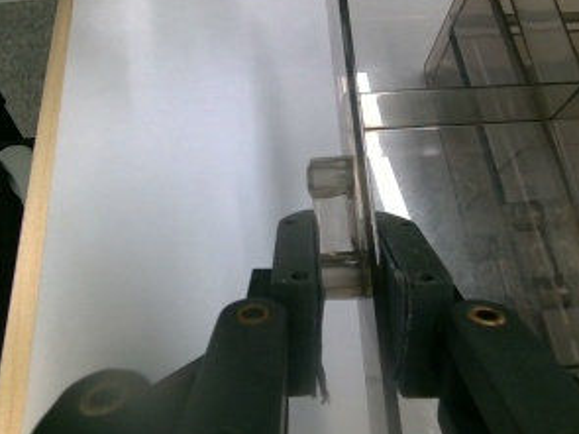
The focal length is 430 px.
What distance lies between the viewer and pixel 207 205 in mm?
195

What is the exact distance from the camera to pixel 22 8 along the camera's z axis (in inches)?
44.01

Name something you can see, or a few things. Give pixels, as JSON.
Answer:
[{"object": "small clear handle", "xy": [332, 197]}, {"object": "smoky transparent drawer box", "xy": [519, 183]}]

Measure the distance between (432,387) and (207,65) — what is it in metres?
0.198

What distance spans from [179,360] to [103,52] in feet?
0.543

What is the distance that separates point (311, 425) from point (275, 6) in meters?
0.215

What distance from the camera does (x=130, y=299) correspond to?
0.179 meters

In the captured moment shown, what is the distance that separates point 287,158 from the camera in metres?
0.205

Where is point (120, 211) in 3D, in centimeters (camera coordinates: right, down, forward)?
(-7.6, -0.3, 19.4)

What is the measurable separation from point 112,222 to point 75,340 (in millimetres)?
51

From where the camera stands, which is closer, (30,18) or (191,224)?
(191,224)

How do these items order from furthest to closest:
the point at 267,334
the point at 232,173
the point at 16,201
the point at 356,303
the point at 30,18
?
the point at 30,18 → the point at 16,201 → the point at 232,173 → the point at 356,303 → the point at 267,334

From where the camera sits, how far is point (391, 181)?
19.8 cm

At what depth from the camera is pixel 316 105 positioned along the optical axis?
0.216 meters

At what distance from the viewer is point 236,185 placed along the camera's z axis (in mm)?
199

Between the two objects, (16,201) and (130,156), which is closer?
(130,156)

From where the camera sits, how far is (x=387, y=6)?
0.242 m

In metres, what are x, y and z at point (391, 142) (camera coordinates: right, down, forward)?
(0.050, -0.036, 0.206)
